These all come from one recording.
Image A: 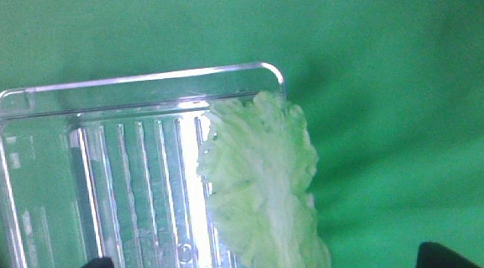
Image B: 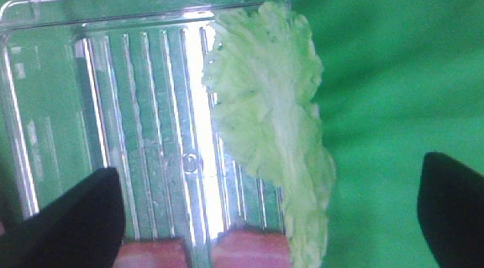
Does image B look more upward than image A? no
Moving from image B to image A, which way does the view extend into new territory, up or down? up
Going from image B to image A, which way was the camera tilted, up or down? up
